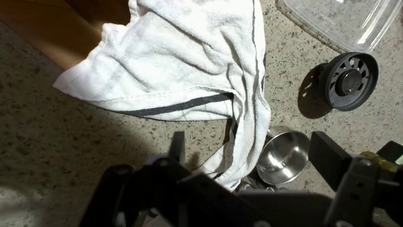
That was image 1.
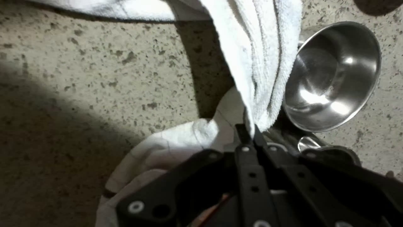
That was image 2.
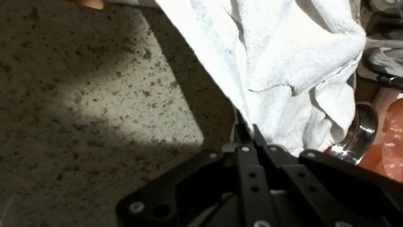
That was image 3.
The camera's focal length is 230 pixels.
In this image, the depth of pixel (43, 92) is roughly 19.6 cm.
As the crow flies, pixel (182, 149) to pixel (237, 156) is 16.0 cm.
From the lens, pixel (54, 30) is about 18.4 cm away.
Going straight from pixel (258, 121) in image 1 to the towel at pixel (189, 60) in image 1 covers 14.7 cm.
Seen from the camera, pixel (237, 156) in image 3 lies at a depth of 12.1 cm.
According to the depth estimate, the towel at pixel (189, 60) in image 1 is 33.9 cm from the camera.
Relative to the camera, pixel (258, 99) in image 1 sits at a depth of 35.4 cm.
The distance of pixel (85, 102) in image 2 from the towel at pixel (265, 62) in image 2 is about 16.5 cm.
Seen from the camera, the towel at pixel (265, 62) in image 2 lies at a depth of 18.1 cm.
